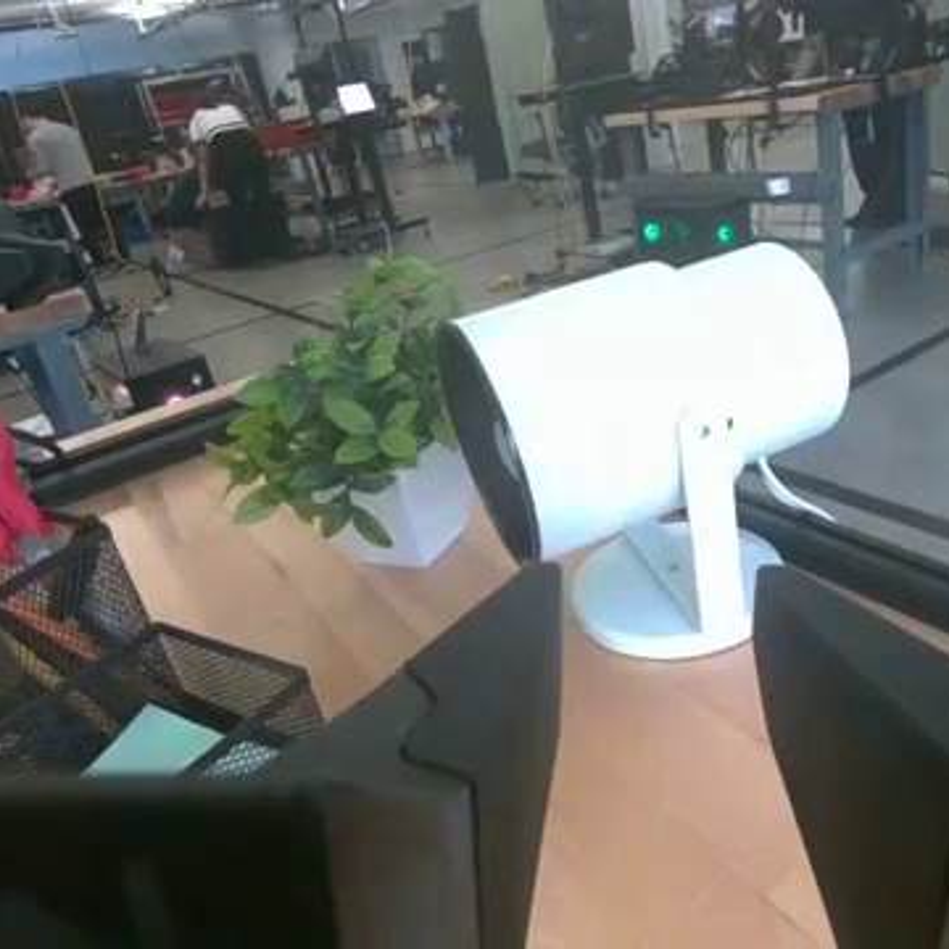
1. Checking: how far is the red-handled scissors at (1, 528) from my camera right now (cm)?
38.8 centimetres
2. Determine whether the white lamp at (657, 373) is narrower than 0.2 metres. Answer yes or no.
yes
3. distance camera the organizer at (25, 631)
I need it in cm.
34.9 centimetres
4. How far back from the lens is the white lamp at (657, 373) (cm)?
32.8 centimetres
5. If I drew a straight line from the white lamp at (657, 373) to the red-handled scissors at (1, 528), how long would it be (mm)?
308 millimetres
